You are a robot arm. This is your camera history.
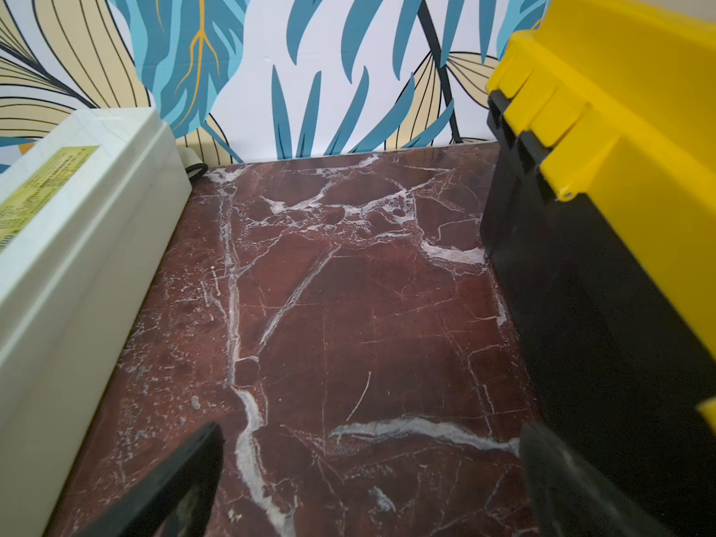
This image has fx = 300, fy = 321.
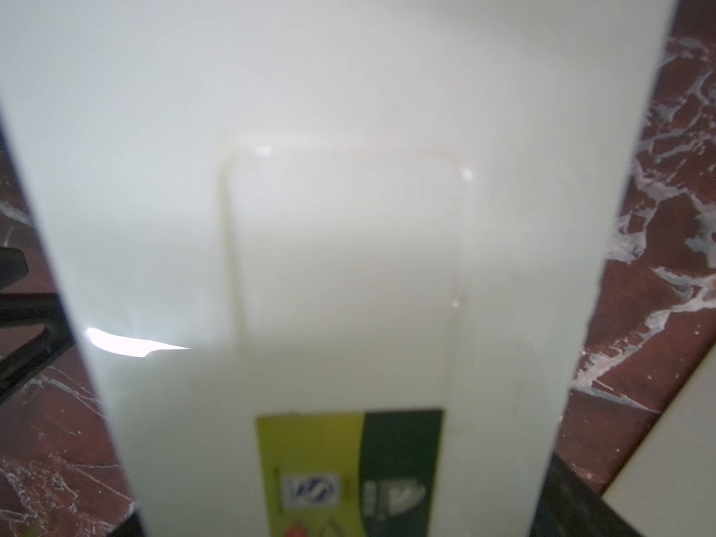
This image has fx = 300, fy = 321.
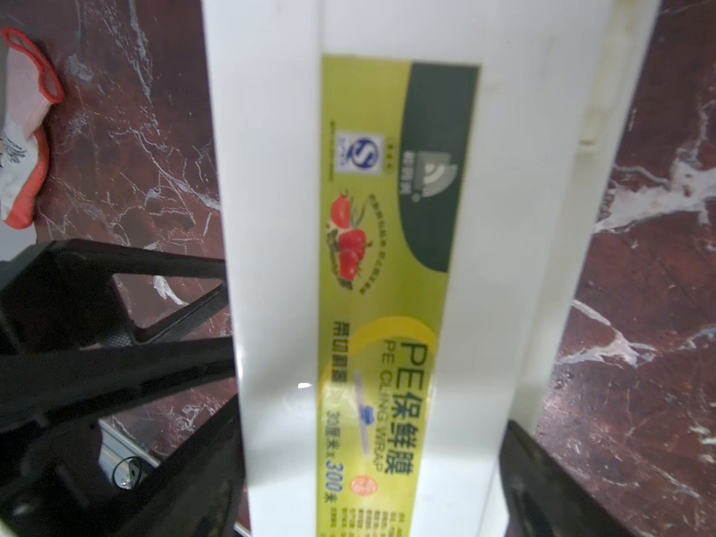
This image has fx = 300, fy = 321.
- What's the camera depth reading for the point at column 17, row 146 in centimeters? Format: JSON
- {"answer_cm": 31}
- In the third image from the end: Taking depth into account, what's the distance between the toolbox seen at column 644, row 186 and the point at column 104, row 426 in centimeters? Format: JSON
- {"answer_cm": 31}
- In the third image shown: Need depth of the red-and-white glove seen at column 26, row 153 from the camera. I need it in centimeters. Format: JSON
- {"answer_cm": 31}
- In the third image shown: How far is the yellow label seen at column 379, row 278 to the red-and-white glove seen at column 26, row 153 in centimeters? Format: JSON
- {"answer_cm": 43}
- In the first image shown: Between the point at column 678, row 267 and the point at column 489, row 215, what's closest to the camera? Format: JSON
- {"answer": "point at column 678, row 267"}
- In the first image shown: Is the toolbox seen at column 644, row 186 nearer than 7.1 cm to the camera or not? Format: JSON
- {"answer": false}
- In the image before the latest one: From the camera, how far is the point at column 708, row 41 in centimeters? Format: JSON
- {"answer_cm": 11}
